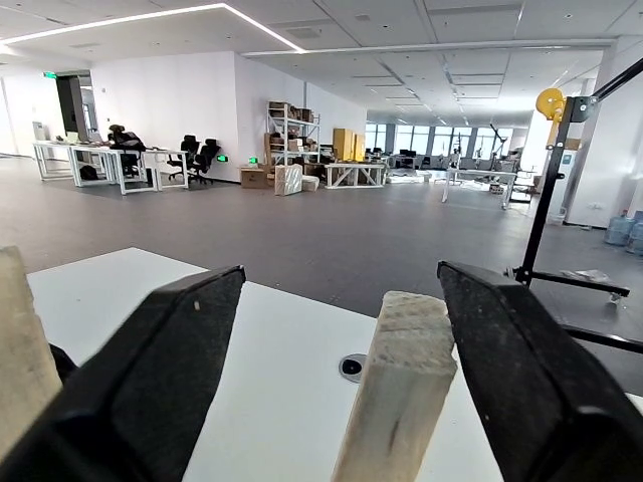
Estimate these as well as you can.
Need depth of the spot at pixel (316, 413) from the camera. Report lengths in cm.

I'd estimate 31.8 centimetres.

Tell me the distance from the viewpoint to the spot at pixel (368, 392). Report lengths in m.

Its depth is about 0.095 metres.

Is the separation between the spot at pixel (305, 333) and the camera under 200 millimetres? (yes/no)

no

